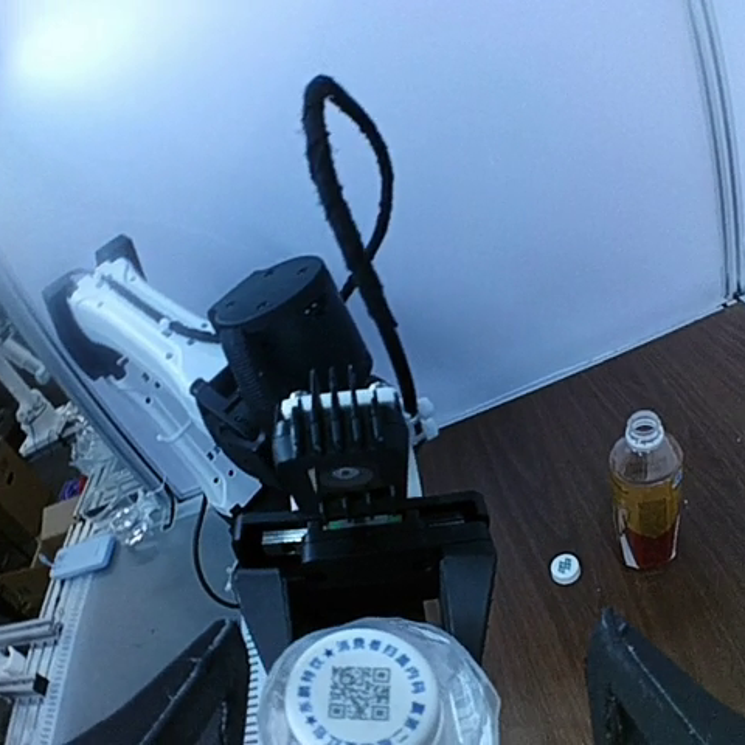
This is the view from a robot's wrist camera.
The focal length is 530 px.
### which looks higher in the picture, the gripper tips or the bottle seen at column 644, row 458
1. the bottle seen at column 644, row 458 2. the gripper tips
1

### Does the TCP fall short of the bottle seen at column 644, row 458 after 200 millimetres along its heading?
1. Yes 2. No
1

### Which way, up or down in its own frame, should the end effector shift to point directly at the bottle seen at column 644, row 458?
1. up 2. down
2

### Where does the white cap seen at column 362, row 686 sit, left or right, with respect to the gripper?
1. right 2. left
2

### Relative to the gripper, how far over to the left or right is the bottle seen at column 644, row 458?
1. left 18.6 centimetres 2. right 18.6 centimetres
2

